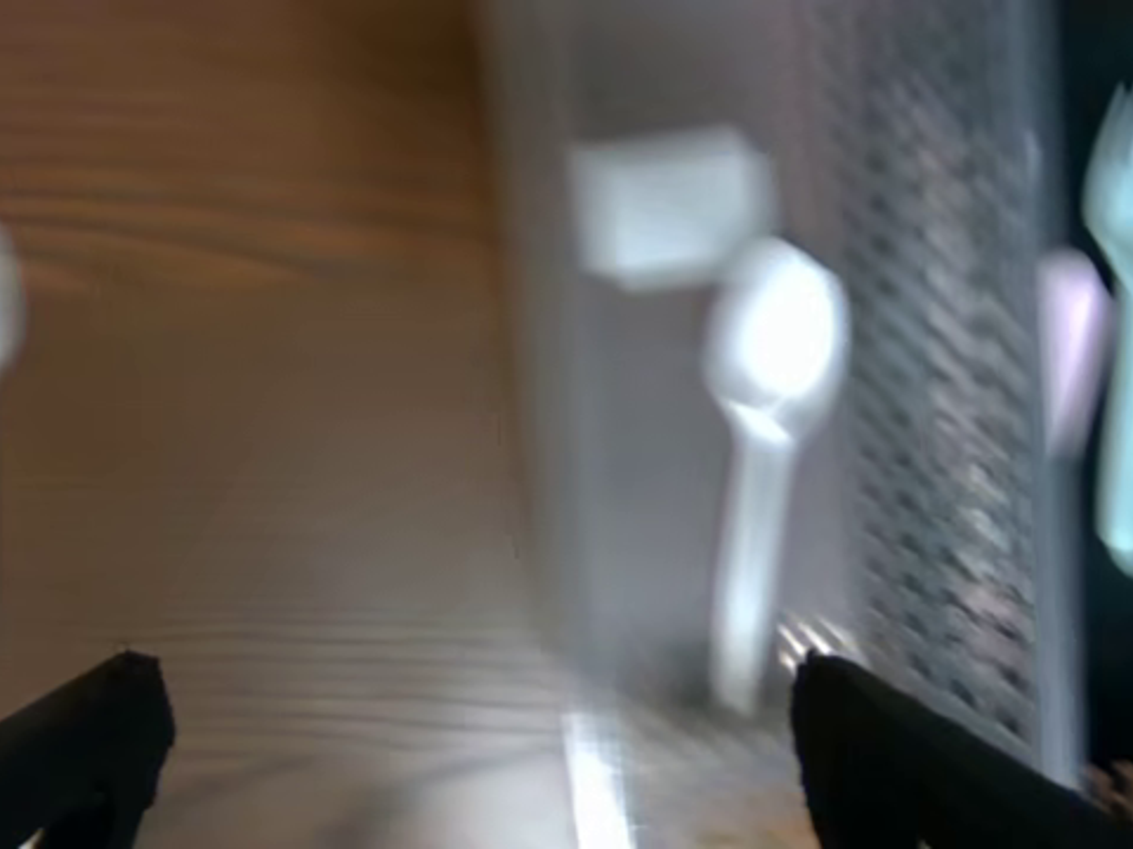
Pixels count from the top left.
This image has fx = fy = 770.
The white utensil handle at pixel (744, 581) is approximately 2.3 cm in width.
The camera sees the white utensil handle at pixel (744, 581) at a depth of 28.7 cm.
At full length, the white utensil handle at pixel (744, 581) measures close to 10.3 cm.
